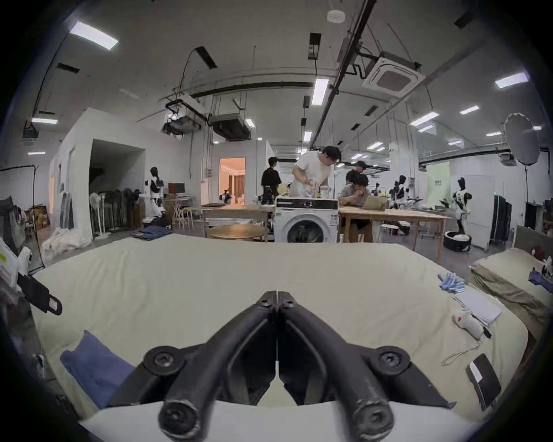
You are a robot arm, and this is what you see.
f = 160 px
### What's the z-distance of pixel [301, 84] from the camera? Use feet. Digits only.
9.9

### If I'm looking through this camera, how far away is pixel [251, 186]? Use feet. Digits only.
20.7

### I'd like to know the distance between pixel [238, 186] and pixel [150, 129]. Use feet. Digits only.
13.4

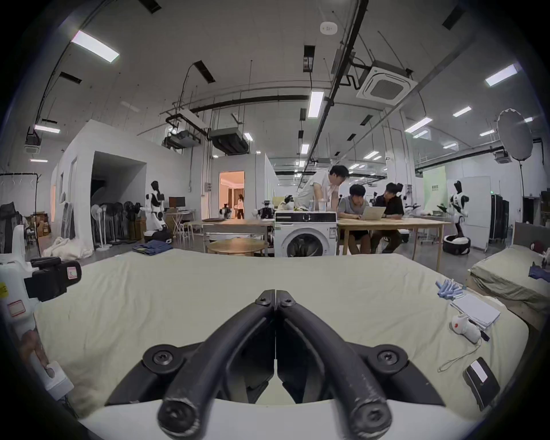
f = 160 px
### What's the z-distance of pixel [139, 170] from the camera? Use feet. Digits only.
12.4

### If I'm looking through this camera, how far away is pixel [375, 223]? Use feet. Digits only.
4.7

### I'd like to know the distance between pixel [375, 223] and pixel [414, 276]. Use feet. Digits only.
3.2

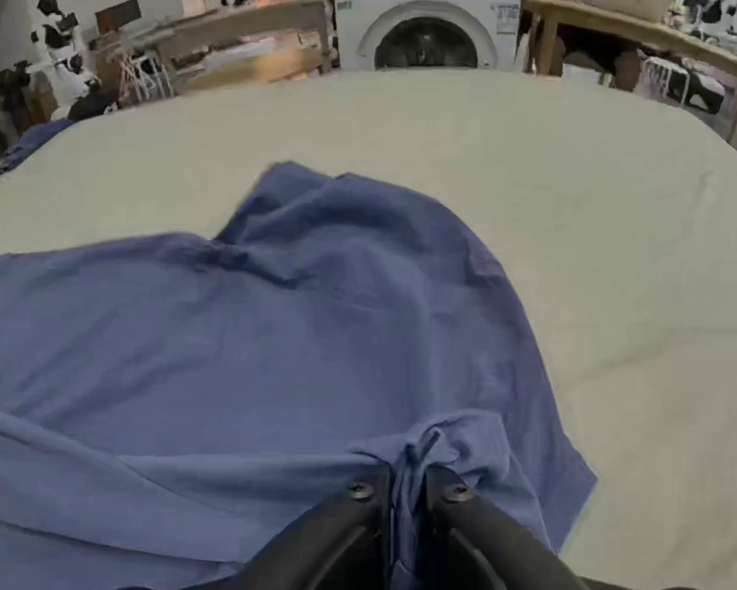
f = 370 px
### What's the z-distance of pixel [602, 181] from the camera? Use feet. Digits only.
1.1

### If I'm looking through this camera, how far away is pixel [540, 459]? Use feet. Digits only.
0.5

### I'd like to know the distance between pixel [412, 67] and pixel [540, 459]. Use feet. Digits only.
4.2

